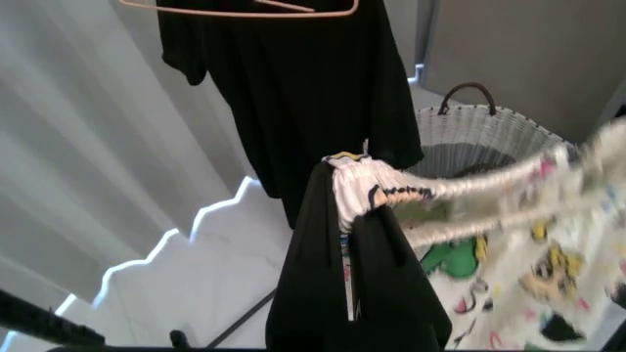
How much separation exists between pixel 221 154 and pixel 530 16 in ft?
4.243

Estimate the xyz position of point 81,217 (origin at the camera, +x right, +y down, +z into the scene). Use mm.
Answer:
(-765, 135, 1057)

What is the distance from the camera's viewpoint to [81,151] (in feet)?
3.113

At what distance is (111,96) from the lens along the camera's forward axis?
0.922m

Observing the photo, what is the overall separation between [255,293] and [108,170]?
0.641 metres

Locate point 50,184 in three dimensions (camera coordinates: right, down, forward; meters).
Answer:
(-0.776, 0.021, 0.942)

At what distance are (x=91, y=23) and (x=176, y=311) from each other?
91.6 centimetres

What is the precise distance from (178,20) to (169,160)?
0.777m

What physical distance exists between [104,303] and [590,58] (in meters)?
1.943

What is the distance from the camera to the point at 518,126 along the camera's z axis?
0.827 metres

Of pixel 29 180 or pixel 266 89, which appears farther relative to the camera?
pixel 29 180

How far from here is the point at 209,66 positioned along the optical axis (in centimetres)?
53.6

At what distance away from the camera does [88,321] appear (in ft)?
3.702

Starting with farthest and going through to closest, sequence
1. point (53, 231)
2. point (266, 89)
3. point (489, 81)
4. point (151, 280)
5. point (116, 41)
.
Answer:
point (489, 81), point (151, 280), point (53, 231), point (116, 41), point (266, 89)

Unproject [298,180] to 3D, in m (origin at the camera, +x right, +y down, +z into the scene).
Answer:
(-0.024, 0.007, 0.715)

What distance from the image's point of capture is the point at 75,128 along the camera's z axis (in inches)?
35.63

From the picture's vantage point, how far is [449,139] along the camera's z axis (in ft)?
3.173

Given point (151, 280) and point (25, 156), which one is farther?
point (151, 280)

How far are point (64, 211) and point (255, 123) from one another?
80.9 centimetres

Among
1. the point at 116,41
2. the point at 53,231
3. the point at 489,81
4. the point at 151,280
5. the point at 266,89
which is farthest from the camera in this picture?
the point at 489,81

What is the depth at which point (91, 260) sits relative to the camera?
1165 mm

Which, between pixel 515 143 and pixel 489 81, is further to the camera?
pixel 489 81

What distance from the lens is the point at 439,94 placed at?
1647 mm
